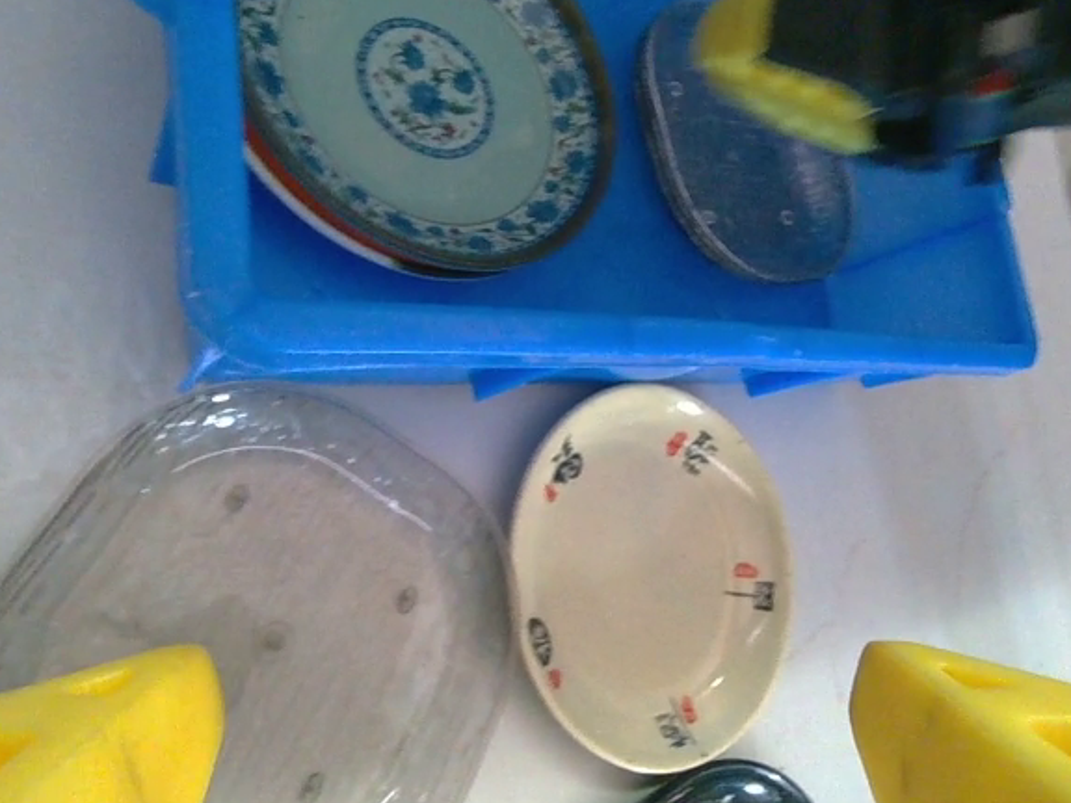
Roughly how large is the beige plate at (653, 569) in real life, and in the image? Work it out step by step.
Physical size ≈ 15.1 cm
Edge pixels: (650, 385), (650, 774)
Size in pixels = 774 - 385 = 389 px
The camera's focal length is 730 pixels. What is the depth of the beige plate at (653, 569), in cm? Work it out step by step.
Distance from the camera = focal length × physical size / size in pixels = 730 × 15.1 / 389 = 28.3 cm
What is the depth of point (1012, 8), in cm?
18.6
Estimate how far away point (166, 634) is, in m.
0.209
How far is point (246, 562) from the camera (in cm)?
22.5
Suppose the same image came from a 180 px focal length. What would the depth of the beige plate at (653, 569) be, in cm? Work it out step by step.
Distance from the camera = focal length × physical size / size in pixels = 180 × 15.1 / 389 = 7.0 cm
